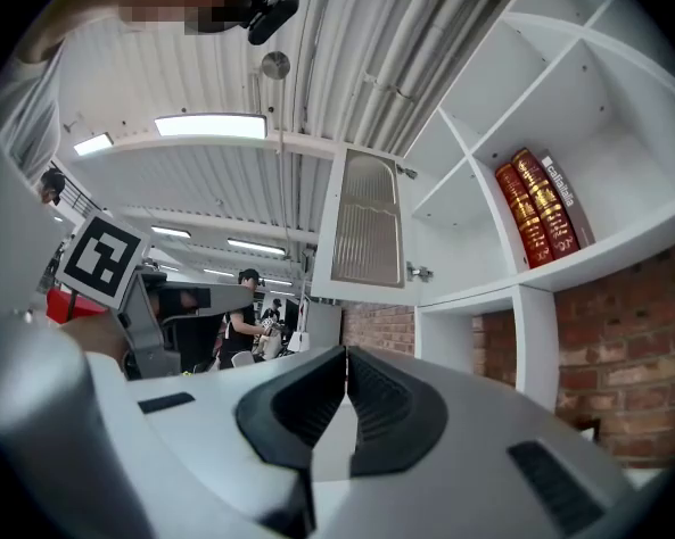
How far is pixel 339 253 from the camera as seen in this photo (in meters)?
0.459

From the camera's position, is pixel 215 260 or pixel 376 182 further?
pixel 215 260

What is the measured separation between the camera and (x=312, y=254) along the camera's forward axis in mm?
3823

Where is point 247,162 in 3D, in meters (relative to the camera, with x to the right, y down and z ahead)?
(-1.137, -1.333, 1.802)

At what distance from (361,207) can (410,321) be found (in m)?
0.757

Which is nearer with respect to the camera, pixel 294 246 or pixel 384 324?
pixel 384 324

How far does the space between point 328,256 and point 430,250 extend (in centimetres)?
33.5

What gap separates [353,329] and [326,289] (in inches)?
67.95

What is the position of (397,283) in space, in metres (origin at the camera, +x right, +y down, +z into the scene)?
(0.167, 0.040, 0.458)

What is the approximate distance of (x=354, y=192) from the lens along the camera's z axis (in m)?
0.535

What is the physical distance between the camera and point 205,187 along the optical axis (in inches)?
87.63

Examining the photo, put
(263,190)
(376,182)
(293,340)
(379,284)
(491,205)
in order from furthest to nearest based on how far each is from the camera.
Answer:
(263,190), (293,340), (376,182), (379,284), (491,205)

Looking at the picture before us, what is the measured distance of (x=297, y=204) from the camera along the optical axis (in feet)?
8.441

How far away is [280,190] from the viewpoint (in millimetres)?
2286

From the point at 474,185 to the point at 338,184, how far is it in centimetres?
41.9

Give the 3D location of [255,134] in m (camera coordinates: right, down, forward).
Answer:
(-0.684, -1.097, 1.113)

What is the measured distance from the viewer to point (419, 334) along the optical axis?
423mm

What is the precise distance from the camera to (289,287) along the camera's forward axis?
5048mm

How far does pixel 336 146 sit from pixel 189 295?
1827 mm

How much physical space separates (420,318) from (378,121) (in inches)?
52.35

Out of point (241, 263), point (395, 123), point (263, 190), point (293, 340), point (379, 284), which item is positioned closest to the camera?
point (379, 284)

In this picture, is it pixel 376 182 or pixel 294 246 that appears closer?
pixel 376 182

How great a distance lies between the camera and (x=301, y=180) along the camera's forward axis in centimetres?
208.9
